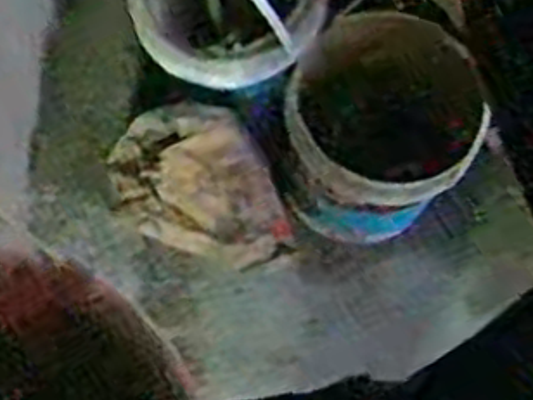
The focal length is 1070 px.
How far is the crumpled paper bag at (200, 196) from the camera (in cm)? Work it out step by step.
Edge pixels: (113, 206), (285, 206)
True span ≈ 22.6 cm
Apparent span = 285 - 113 = 172 px
Distance from the camera = focal length · true span / apparent span = 1070 · 22.6 / 172 = 140.6 cm
